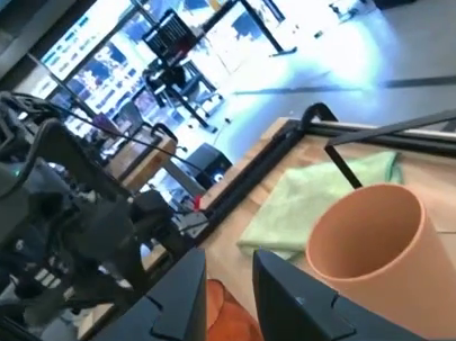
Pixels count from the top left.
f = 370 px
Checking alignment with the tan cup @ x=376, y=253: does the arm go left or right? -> Going by the photo, right.
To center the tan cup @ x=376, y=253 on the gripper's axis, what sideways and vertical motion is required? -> It's 13.0 centimetres right and 8.8 centimetres down.
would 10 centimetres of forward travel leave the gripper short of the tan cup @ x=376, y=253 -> Yes.
